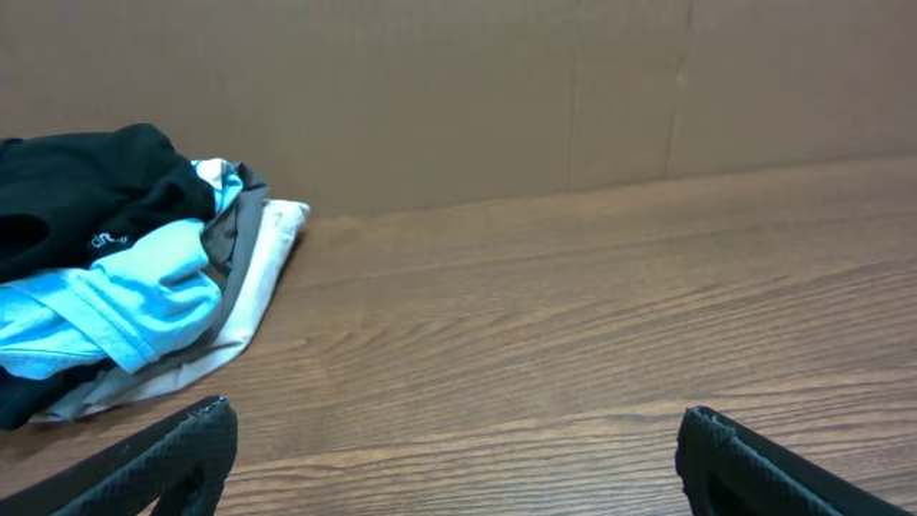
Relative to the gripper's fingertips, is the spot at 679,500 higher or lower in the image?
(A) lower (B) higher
(A)
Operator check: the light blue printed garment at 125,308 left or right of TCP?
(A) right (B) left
(B)
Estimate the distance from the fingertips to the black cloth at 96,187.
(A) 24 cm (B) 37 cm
(B)
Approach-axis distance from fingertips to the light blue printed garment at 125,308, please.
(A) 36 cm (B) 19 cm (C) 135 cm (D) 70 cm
(B)
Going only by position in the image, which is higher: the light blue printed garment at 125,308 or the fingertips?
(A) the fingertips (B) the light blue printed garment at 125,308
(B)
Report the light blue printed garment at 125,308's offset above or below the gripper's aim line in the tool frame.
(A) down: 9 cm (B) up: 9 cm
(A)
